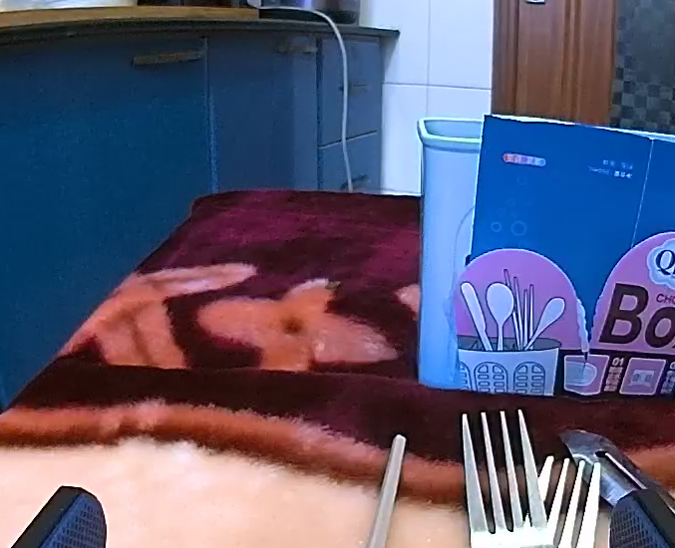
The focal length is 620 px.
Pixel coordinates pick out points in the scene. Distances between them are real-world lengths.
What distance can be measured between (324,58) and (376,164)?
1.413ft

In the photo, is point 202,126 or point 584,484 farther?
point 202,126

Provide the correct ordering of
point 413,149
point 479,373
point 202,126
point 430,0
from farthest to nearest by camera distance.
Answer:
point 413,149 → point 430,0 → point 202,126 → point 479,373

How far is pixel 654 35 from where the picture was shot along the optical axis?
49.69 inches

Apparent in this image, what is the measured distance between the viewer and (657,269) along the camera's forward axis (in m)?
0.22

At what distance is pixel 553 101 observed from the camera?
1.41 m

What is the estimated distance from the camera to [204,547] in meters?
0.17

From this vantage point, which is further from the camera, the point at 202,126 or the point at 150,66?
the point at 202,126

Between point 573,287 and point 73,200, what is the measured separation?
0.64 m

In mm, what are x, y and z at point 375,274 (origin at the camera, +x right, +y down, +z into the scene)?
(23, 0, 383)

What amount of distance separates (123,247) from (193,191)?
17.2cm

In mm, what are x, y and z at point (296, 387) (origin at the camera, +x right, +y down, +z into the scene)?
(-17, 47, 256)

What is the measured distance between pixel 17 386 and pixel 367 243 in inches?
19.05

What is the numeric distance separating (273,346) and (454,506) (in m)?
0.15

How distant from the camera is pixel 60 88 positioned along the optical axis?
0.65 meters

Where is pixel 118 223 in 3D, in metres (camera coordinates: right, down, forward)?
(-0.292, -0.069, 0.784)

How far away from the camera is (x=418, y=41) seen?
1.53 m

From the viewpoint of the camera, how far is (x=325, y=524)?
0.602ft

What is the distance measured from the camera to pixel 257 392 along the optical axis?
25.4 centimetres

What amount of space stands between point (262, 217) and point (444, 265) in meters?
0.28

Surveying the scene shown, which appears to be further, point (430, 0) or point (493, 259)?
point (430, 0)

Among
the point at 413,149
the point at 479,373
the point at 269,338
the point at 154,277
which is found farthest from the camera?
the point at 413,149

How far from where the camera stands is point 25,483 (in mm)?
197
